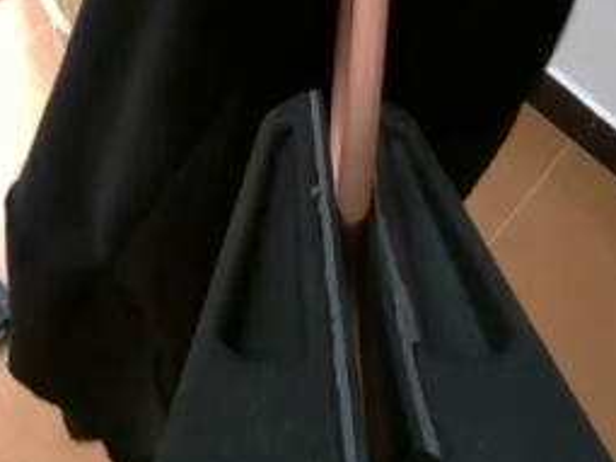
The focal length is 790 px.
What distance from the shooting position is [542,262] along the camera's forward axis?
140.1 cm

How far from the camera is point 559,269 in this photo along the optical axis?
4.599 feet

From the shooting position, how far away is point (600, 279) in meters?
1.413

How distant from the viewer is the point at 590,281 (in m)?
1.406

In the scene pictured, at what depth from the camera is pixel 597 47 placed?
4.543 ft

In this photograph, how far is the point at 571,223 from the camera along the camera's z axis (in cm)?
145.0

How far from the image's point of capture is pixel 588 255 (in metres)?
1.428
